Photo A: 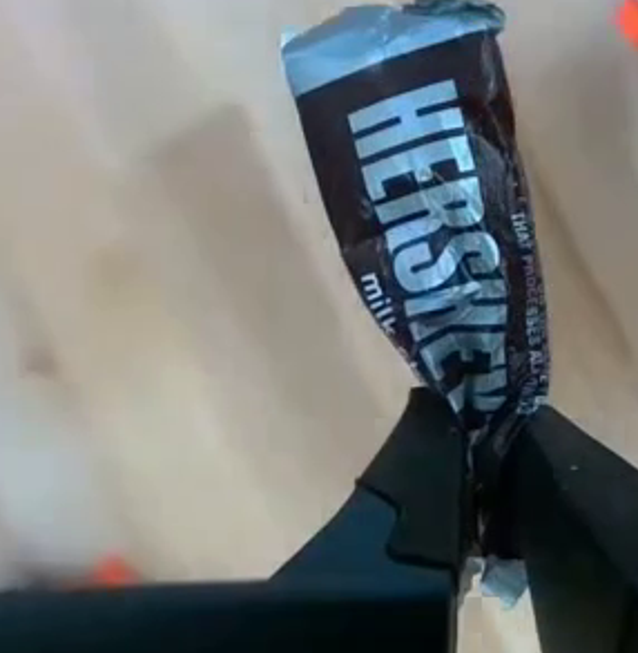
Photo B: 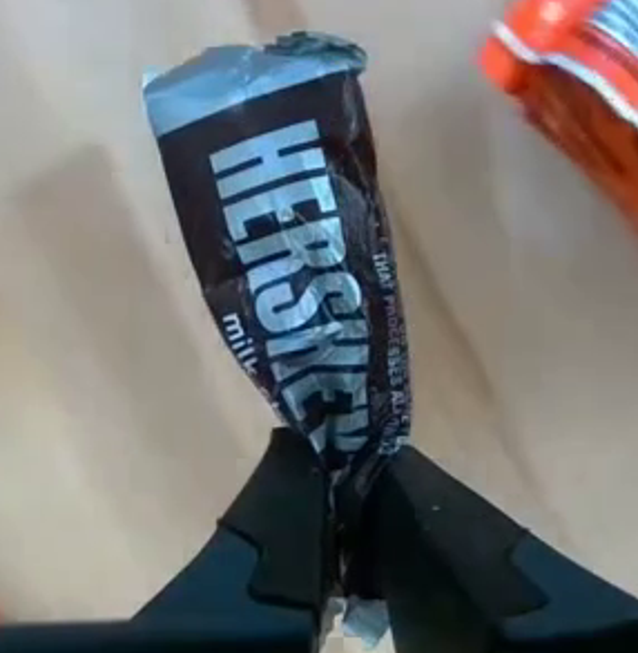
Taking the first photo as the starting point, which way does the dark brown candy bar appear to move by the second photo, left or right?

Left

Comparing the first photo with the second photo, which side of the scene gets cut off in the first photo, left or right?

Right

